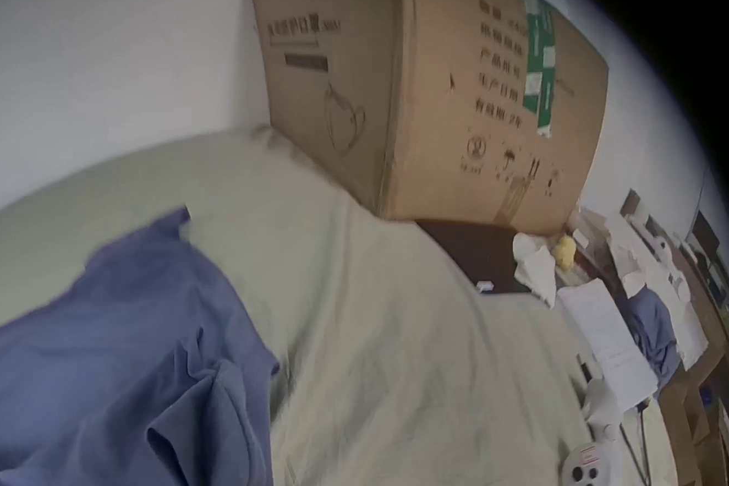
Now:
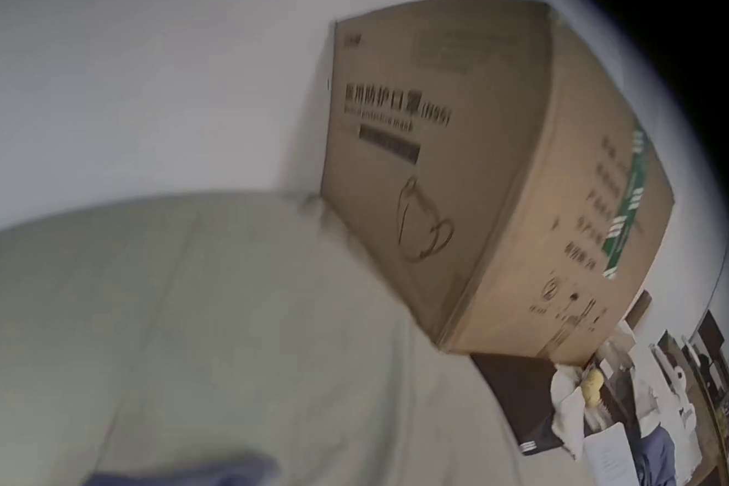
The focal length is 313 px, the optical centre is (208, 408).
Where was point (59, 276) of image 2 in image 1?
[44, 233]
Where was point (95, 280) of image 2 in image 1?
[74, 228]
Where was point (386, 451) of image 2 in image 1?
[324, 290]
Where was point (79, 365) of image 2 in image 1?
[67, 284]
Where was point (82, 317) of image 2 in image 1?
[66, 254]
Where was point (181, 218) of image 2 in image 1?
[142, 167]
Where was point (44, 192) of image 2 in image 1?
[20, 176]
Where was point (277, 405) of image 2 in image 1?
[223, 272]
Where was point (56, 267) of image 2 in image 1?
[41, 227]
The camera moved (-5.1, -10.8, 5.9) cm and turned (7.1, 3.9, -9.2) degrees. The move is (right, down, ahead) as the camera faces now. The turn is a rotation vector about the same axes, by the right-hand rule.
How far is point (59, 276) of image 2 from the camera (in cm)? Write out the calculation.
Match in image 1: (44, 233)
Lens distortion: too large to triangulate
Depth by eye ≈ 45.7 cm
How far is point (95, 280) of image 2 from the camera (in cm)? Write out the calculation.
Match in image 1: (74, 228)
Lens distortion: too large to triangulate
Depth by eye ≈ 43.7 cm
